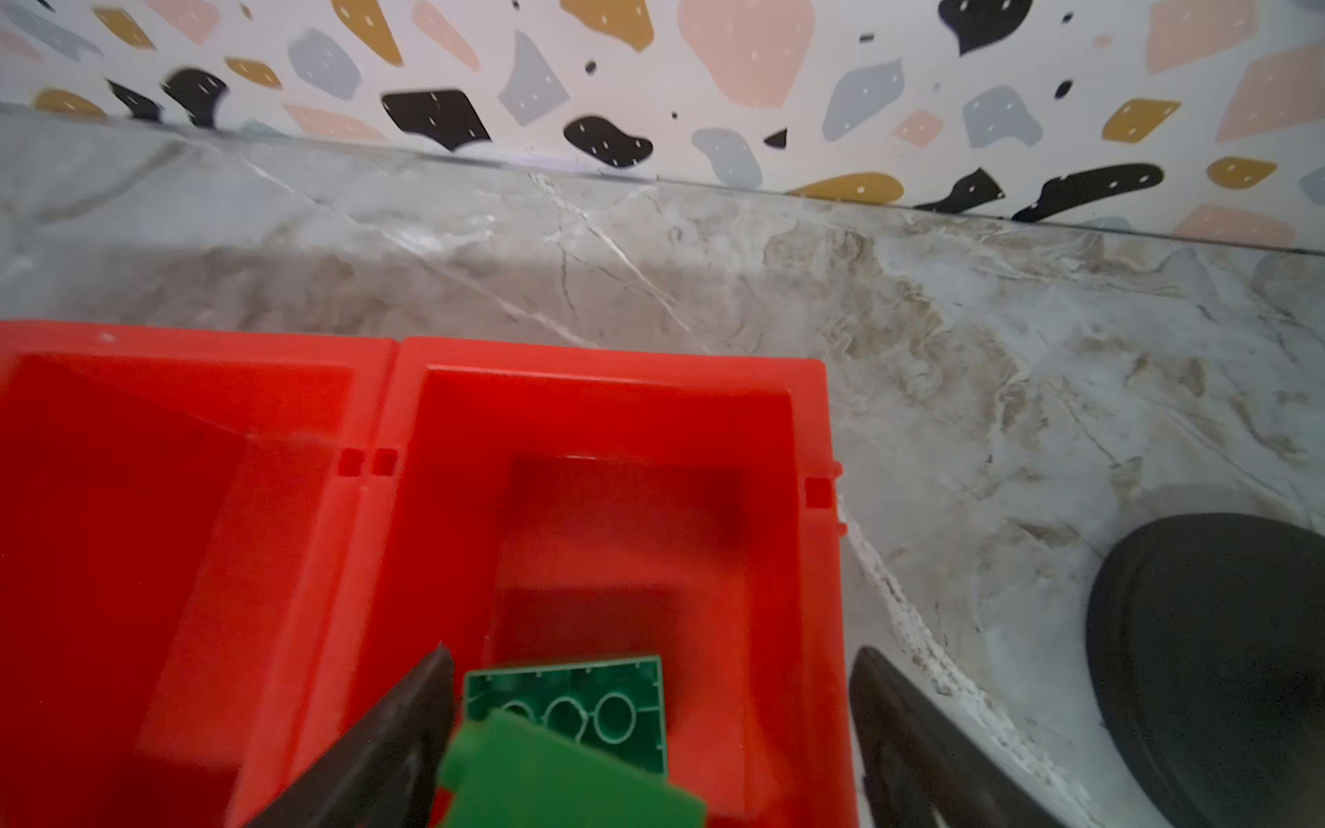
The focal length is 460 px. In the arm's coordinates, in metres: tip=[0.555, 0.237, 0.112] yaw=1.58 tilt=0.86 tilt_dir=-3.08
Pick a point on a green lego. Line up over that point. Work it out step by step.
Green lego: at (595, 700)
Where the gripper would land: (661, 646)
Gap right in the picture ≈ -0.020 m
Gap up in the picture ≈ -0.013 m
Picture right, in the arm's axes = (cos(yaw), sin(yaw)) = (cos(1.58), sin(1.58)) = (-0.009, 1.000)
Picture up, in the arm's axes = (-sin(yaw), cos(yaw)) = (-1.000, -0.009)
Move = gap right × picture right + gap up × picture up = -0.020 × (-0.009, 1.000) + (-0.013) × (-1.000, -0.009) = (0.013, -0.020) m
Goal = tip + move = (0.555, 0.237) + (0.013, -0.020) = (0.568, 0.217) m
Distance to move = √(0.013² + (-0.020)²) = 0.024 m
Lined up to begin with (within 0.02 m)? 0.024 ≥ 0.02, so no
